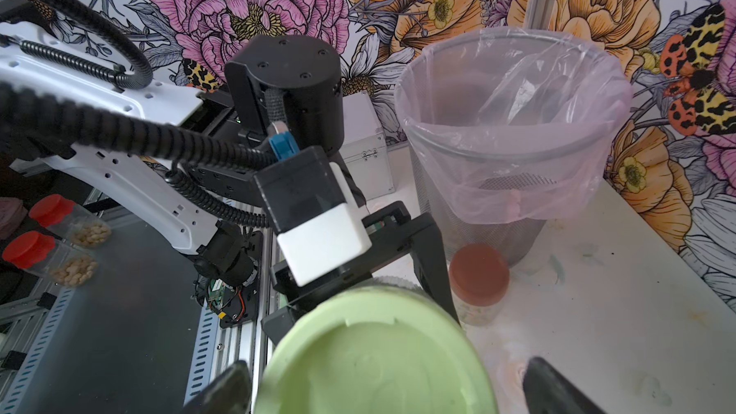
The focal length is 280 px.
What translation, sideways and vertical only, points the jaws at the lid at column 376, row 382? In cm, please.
Left by 0.5 centimetres / down by 0.8 centimetres.
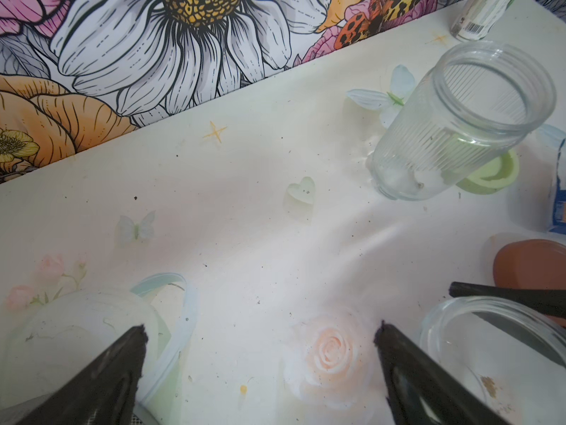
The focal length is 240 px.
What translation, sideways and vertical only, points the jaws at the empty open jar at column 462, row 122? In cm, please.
Right by 13.5 centimetres / up by 6.2 centimetres.
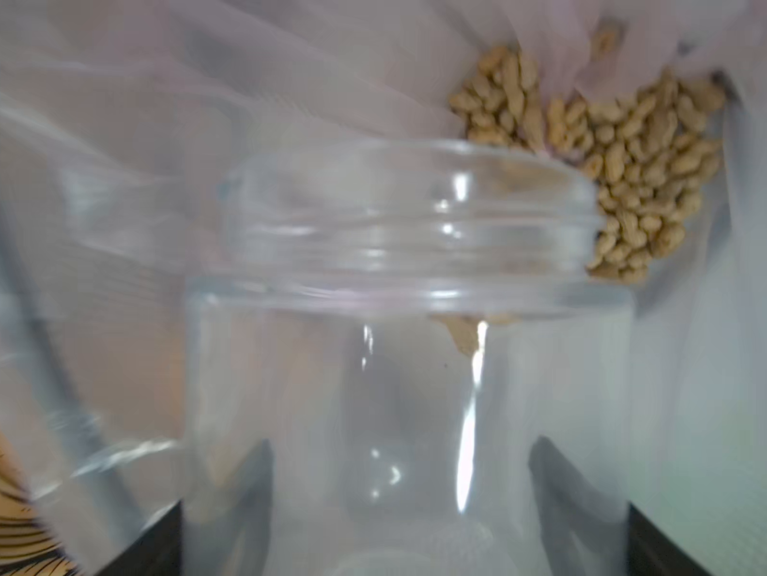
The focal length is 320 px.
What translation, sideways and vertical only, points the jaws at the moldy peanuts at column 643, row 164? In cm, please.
Right by 16.7 centimetres / up by 5.3 centimetres.
